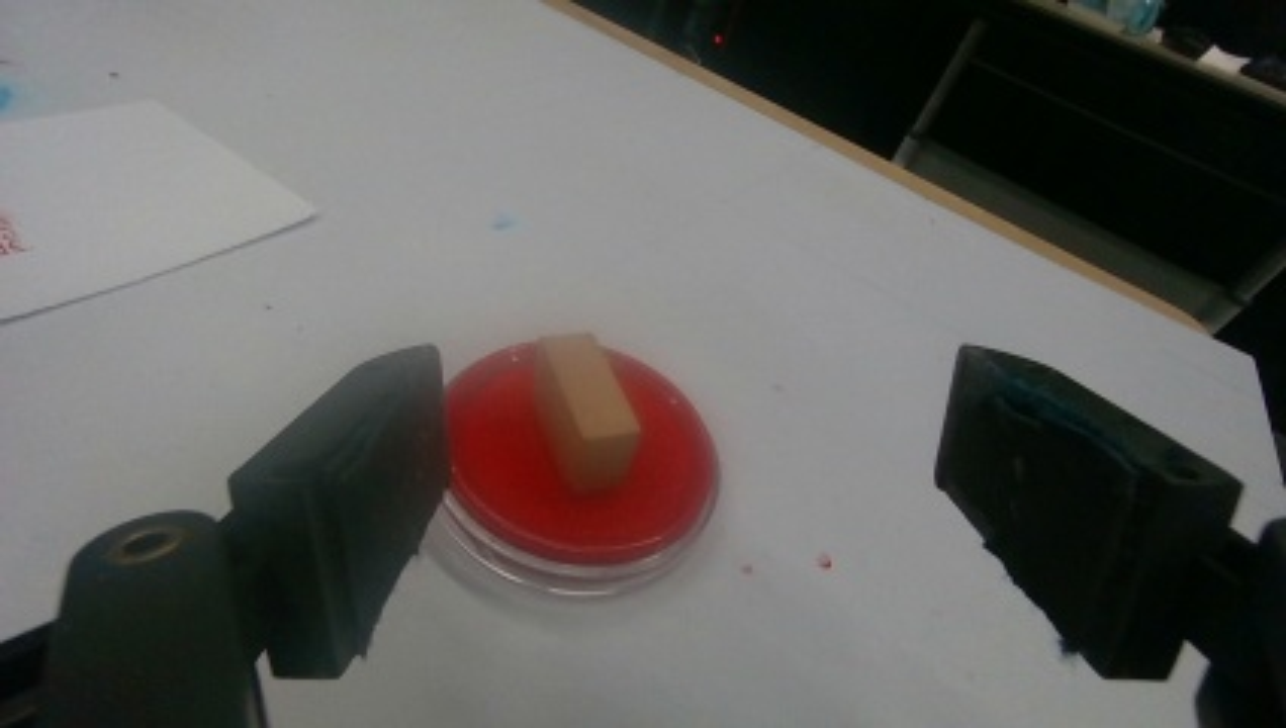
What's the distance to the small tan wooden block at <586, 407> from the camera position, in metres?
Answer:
0.156 m
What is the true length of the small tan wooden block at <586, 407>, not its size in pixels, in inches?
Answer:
1.6 in
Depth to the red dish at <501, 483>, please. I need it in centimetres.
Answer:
16.3 cm
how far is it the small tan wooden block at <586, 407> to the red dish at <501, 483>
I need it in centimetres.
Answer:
3.0 cm
